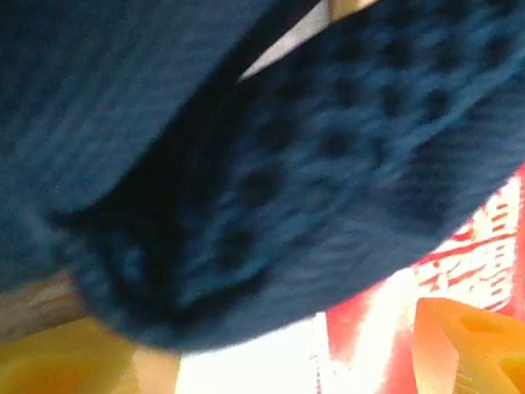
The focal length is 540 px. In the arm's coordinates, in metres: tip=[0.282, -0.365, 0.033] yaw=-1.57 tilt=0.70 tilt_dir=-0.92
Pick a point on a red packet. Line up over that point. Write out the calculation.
Red packet: at (371, 343)
Where the gripper would land: (250, 300)
Error right in the picture ≈ 0.031 m
Error up in the picture ≈ -0.016 m
Picture right, in the arm's axes = (cos(yaw), sin(yaw)) = (cos(-1.57), sin(-1.57)) = (0.001, -1.000)
Picture up, in the arm's axes = (-sin(yaw), cos(yaw)) = (1.000, 0.001)
Move = error right × picture right + error up × picture up = 0.031 × (0.001, -1.000) + (-0.016) × (1.000, 0.001) = (-0.016, -0.031) m
Target = tip + move = (0.282, -0.365) + (-0.016, -0.031) = (0.266, -0.396) m
Distance to move = √((-0.016)² + (-0.031)²) = 0.035 m
Lined up to begin with (within 0.02 m)? 0.035 ≥ 0.02, so no
